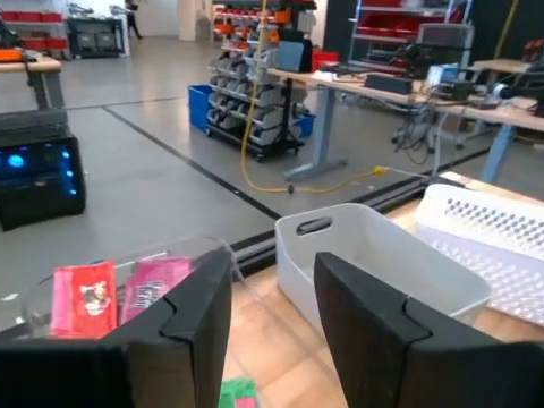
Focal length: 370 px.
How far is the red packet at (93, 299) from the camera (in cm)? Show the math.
True span ≈ 4.1 cm
Opposite edges: (53, 299), (116, 299)
Span in the image = 116 - 53 = 63 px
Depth = focal length · true span / span in the image = 370 · 4.1 / 63 = 24.1 cm
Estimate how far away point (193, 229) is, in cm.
220.4
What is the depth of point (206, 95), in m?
3.69
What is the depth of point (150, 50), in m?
6.66
